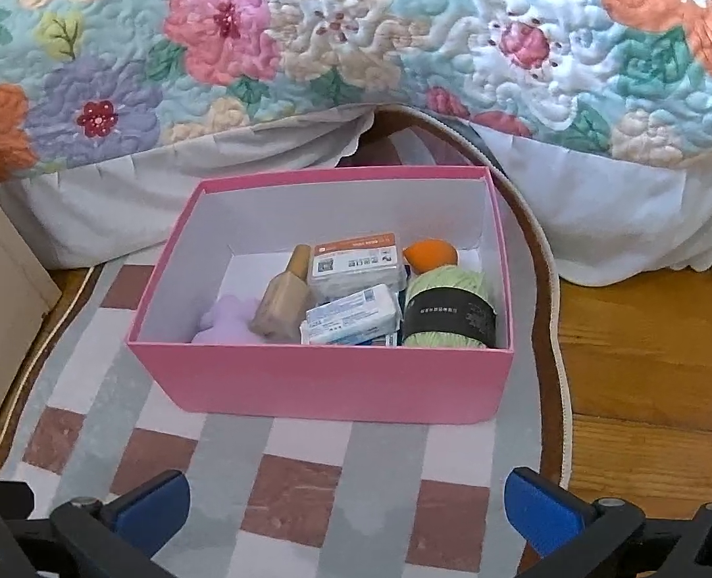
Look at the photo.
(1) Between the pink box at (326,385) and the beige bottle at (283,302), which is further from where the shot was taken?
Solution: The beige bottle.
(2) Between the rug at (299,500) and the point at (118,186), which is further from where the shot was taken?
Solution: The point at (118,186).
(3) Between the point at (331,235) and the floral quilt at (352,26), which is further from where the shot was taken?
Solution: The point at (331,235).
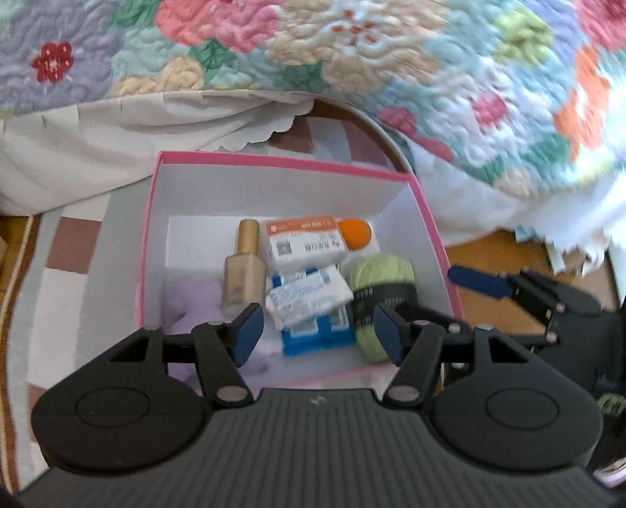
(4) Between the pink box at (274,161) and the point at (355,9), which is further from where the shot was taken?
Solution: The pink box at (274,161).
(5) Between the point at (339,278) and the point at (470,68), which is further from where the shot was taken?
Solution: The point at (339,278).
(6) Between the point at (281,8) and the point at (363,123), which is further from where the shot was taken?
Solution: The point at (363,123).
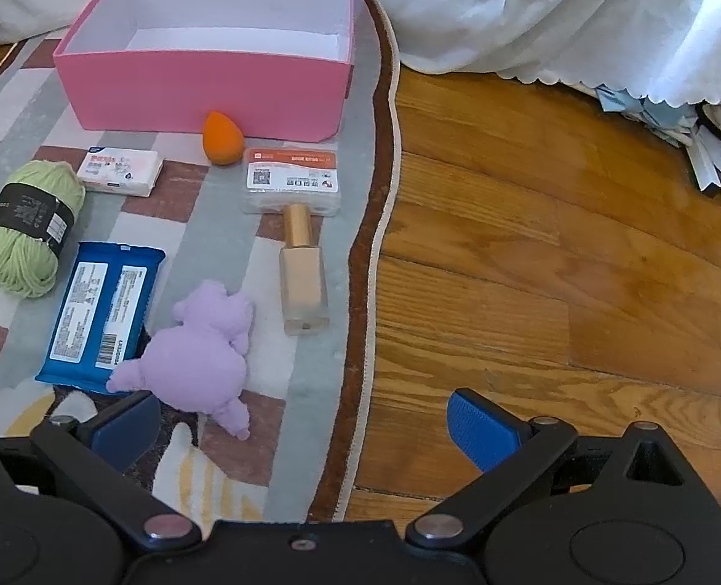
(7) Between the orange label at (293,179) and the blue wipes pack at (101,310), which is further from where the shot was taken?
Solution: The orange label.
(8) Between the foundation bottle at (301,270) and the purple plush at (201,357), which is further from where the shot was taken?
Solution: The foundation bottle.
(9) Between the point at (602,212) and the point at (187,315), which is further from where the shot was taken?
Solution: The point at (602,212).
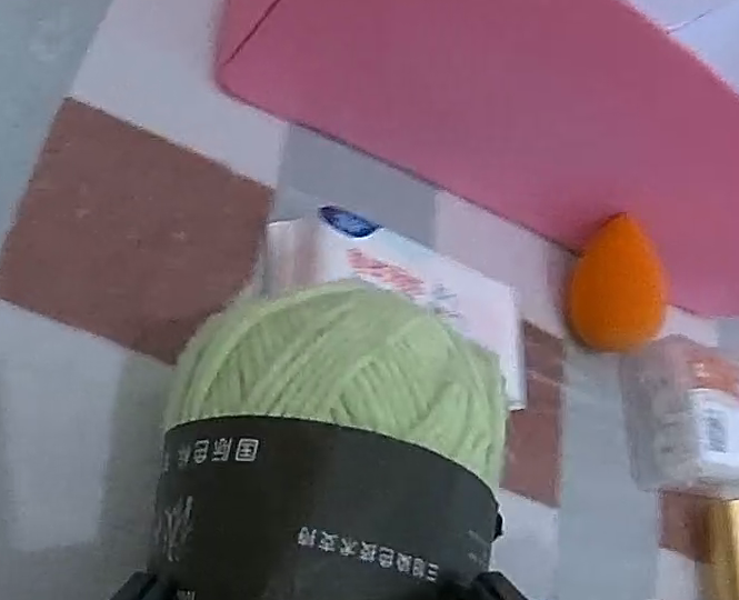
(10) Between the point at (8,217) and the point at (248,211), which is further from where the shot was taken?
Solution: The point at (248,211).
(11) Between the point at (403,425) and the point at (588,575), which is further from where the shot was taken?
Solution: The point at (588,575).
(12) Between the point at (270,407) and the point at (691,247), which is further from where the shot was taken?
Solution: The point at (691,247).
